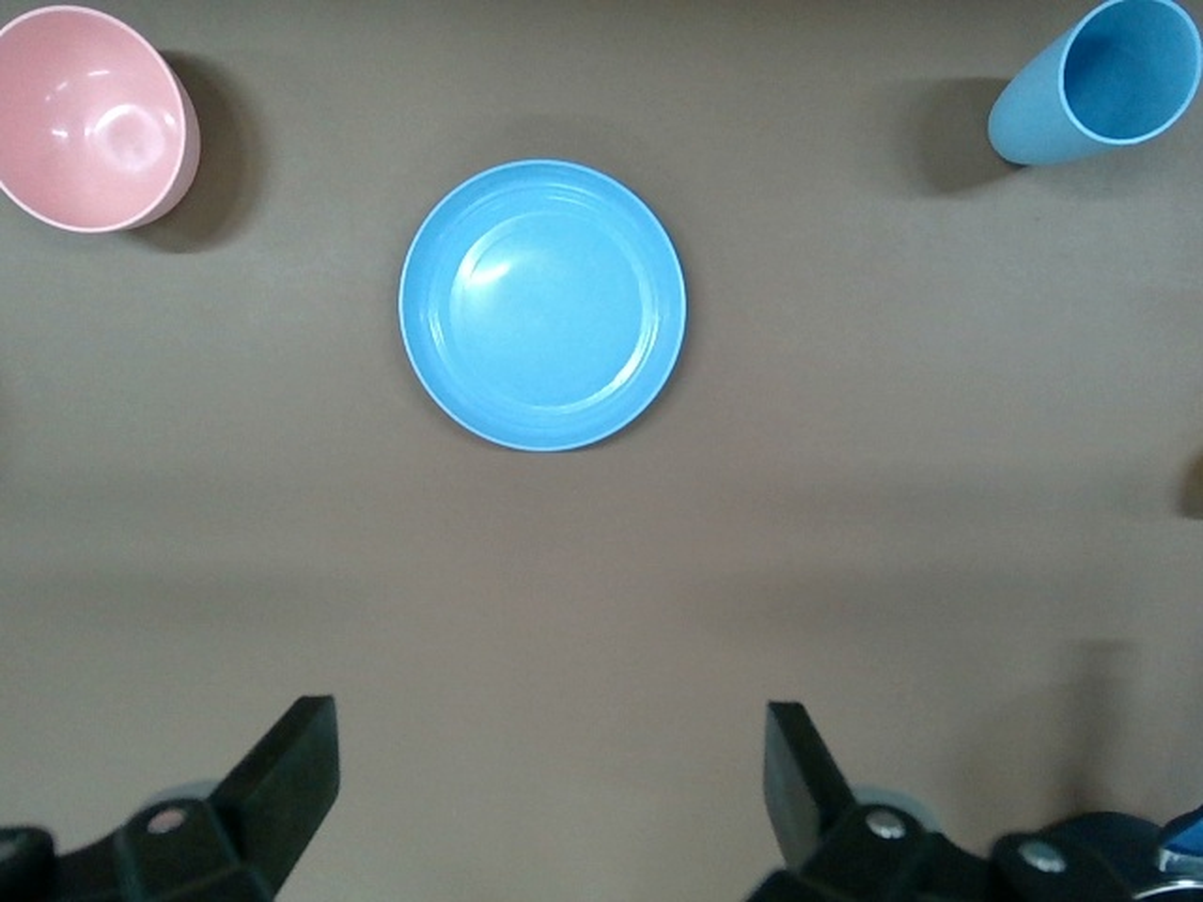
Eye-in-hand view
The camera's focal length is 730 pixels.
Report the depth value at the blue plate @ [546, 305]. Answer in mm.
520 mm, roughly.

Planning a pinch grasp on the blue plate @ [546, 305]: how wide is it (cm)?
20.3 cm or so.

